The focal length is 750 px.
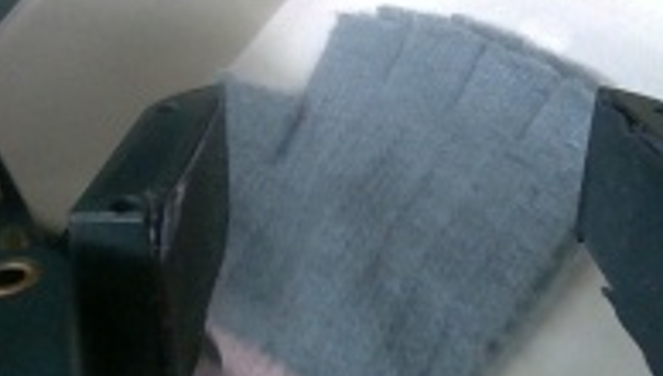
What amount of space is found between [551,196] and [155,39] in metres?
0.127

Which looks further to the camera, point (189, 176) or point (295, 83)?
point (295, 83)

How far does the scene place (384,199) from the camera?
19.3 cm

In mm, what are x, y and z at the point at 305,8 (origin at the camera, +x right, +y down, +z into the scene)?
(-9, -62, 250)

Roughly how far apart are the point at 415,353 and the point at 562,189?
2.02 inches

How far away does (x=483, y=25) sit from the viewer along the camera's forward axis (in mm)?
209

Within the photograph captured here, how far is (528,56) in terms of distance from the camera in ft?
0.626

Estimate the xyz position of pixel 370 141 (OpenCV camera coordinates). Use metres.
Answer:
(0.011, -0.013, 0.202)

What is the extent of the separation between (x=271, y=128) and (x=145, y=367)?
0.144m

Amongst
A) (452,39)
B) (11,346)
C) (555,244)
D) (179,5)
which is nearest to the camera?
(11,346)

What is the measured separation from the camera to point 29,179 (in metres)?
0.221

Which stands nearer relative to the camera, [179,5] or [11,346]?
[11,346]

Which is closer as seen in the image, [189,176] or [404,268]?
[189,176]

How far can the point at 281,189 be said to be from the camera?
20.6 cm

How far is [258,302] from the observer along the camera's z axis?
189 mm

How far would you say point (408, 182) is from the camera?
19.2 cm

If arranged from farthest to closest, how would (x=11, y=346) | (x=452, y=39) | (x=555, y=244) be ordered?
(x=452, y=39), (x=555, y=244), (x=11, y=346)

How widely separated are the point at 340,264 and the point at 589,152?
91 mm

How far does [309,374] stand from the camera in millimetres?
176

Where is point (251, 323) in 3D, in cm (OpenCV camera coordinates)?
(-2.0, 3.2, 18.5)

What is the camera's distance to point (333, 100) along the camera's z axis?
0.214 meters

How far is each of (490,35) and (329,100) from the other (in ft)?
0.160

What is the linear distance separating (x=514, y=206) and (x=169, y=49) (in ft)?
0.389
